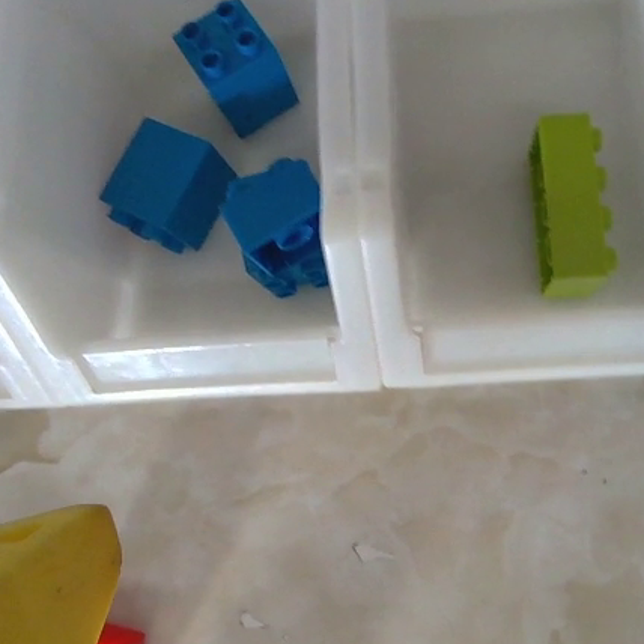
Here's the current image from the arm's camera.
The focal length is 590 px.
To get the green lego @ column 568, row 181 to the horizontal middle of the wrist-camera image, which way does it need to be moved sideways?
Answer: Left
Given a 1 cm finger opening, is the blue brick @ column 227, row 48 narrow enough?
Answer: No
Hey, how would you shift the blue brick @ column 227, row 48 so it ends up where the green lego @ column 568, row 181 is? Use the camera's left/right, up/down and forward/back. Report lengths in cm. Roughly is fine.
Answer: 13 cm to the right, then 6 cm down, then 1 cm back
